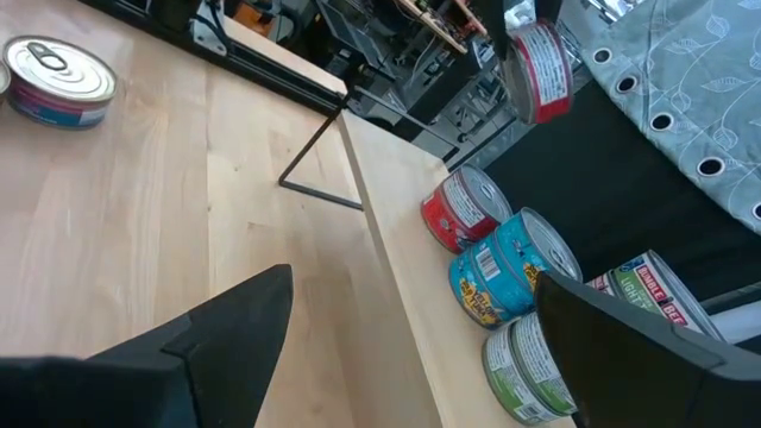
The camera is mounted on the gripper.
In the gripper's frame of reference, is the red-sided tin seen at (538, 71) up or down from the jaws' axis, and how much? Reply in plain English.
That's 0.056 m up, gripper frame.
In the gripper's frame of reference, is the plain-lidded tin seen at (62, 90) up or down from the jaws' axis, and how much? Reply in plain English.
That's 0.040 m up, gripper frame.
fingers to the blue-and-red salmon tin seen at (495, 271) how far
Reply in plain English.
The gap is 0.260 m.
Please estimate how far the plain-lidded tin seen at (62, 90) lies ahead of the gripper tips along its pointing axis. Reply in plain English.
Approximately 0.273 m.
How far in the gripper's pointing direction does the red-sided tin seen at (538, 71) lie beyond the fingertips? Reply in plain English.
Still 0.226 m.
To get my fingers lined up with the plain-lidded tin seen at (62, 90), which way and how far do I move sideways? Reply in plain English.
It comes to 0.308 m left.
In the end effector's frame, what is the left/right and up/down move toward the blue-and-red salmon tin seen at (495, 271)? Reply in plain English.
It's 0.092 m right and 0.115 m down.
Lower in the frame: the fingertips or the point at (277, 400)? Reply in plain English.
In the frame, the point at (277, 400) appears lower than the fingertips.
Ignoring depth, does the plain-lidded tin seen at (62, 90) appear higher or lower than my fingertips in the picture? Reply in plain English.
In the picture, the plain-lidded tin seen at (62, 90) appears higher than the fingertips.
